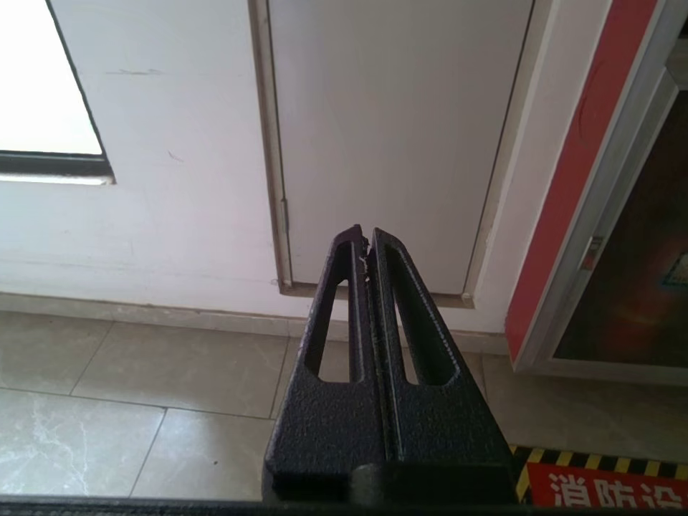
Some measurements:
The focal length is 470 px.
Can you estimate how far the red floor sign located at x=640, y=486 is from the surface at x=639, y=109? 923 millimeters
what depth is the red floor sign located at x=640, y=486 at 1153 millimeters
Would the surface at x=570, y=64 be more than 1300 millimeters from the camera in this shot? no
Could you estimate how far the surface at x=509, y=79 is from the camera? 965 millimeters
